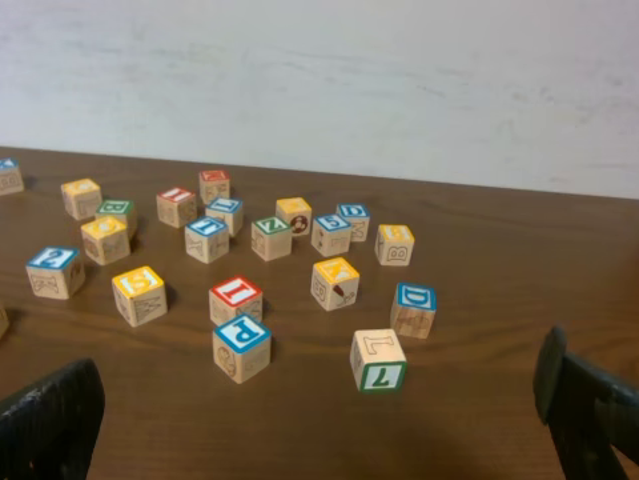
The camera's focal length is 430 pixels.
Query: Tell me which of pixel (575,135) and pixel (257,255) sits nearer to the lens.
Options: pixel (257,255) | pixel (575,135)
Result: pixel (257,255)
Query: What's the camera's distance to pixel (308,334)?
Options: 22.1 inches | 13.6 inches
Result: 13.6 inches
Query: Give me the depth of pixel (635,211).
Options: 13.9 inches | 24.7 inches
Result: 24.7 inches
